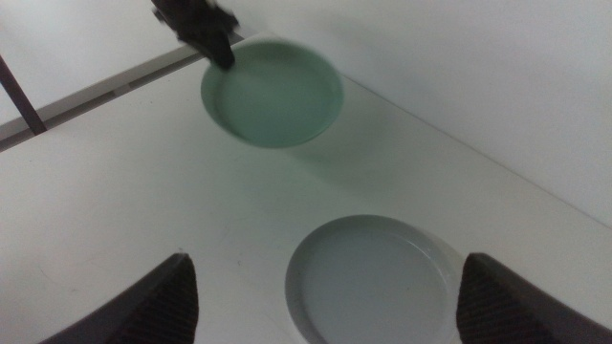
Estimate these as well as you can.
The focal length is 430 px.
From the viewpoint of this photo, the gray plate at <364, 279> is 48.6 cm away.
